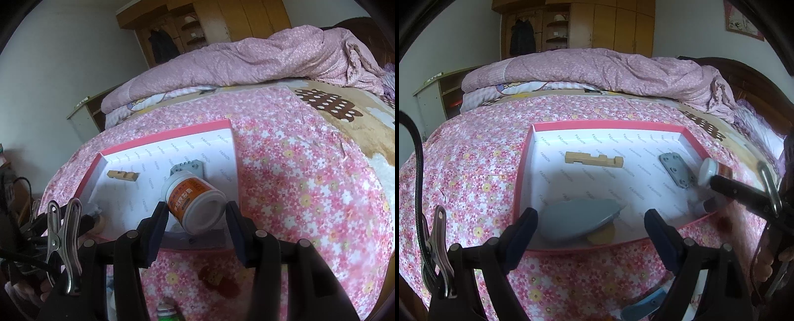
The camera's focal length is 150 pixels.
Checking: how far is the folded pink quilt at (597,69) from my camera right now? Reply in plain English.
The depth of the folded pink quilt at (597,69) is 24.1 inches.
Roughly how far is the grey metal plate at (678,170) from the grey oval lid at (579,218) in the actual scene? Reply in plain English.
The Euclidean distance from the grey metal plate at (678,170) to the grey oval lid at (579,218) measures 6.7 inches.
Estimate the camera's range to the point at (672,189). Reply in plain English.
The point at (672,189) sits 7.4 inches from the camera.
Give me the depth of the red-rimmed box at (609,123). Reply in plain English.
The distance from the camera to the red-rimmed box at (609,123) is 9.2 inches.
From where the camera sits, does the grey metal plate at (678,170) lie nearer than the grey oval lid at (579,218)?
no
